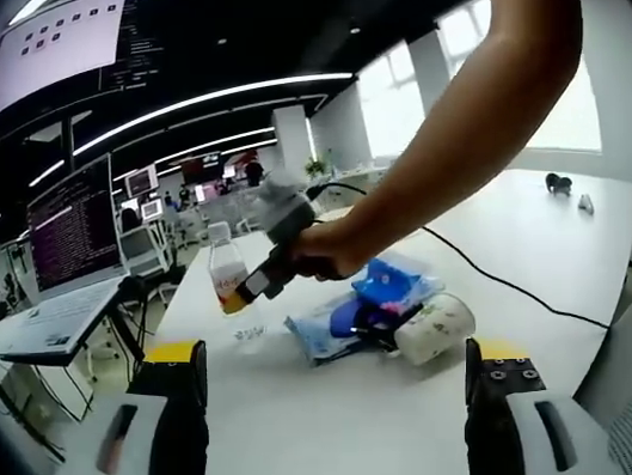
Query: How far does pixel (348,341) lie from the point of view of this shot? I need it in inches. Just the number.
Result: 13.0
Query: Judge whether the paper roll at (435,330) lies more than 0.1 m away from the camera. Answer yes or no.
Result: yes
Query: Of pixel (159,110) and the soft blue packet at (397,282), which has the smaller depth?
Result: soft blue packet at (397,282)
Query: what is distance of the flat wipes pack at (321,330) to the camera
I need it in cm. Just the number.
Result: 36.7
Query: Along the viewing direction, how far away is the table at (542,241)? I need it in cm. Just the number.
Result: 42.8
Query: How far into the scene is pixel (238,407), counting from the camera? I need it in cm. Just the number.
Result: 25.2
